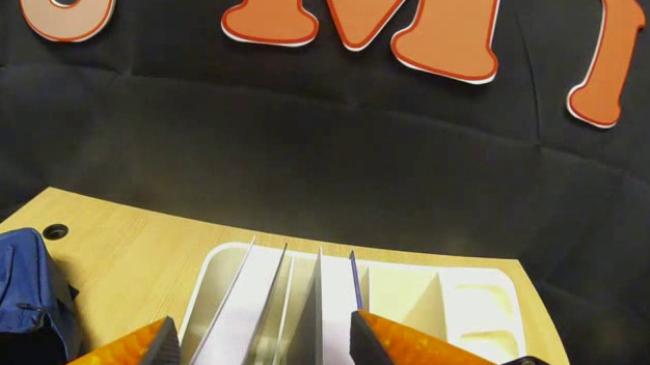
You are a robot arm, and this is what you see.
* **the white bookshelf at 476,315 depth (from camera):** 0.311 m
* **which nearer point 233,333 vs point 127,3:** Point 233,333
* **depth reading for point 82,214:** 0.545 m
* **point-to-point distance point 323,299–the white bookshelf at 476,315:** 0.198 m
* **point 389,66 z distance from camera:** 0.411 m
